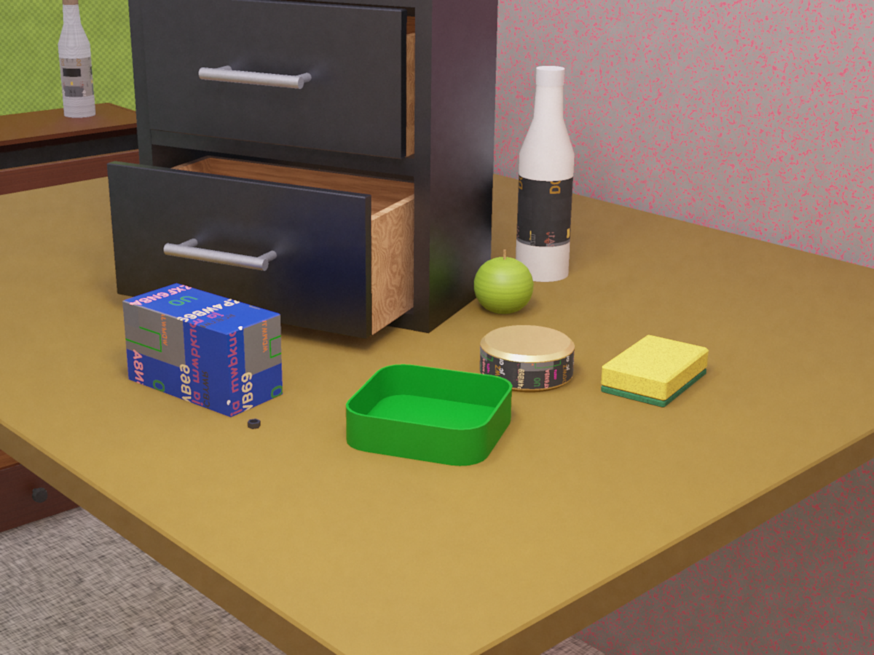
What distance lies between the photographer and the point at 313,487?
3.127 feet

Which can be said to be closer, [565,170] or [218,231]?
[218,231]

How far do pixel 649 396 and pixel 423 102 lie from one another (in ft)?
1.124

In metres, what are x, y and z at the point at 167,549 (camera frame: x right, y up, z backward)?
(-0.188, -0.155, -0.889)

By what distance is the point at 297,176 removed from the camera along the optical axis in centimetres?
136.0

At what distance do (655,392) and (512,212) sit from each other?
0.633 meters

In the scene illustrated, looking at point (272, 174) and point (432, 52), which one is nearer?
point (432, 52)

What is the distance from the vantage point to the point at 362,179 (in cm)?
132.8

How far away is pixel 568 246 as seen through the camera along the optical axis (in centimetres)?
142.3

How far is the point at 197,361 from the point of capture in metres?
1.075

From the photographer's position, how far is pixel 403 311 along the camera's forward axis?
126.6 centimetres

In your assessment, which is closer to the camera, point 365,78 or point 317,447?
point 317,447

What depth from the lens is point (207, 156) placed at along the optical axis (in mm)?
1405

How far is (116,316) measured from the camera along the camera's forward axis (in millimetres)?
1298

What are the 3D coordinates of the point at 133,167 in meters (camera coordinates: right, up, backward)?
(-0.297, 0.156, -1.246)

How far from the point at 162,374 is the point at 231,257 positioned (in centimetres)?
14.0

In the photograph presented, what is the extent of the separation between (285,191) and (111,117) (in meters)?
1.451

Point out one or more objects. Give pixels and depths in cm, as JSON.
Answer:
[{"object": "box", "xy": [204, 348], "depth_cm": 106.5}, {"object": "bottle", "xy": [545, 183], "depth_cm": 138.0}]
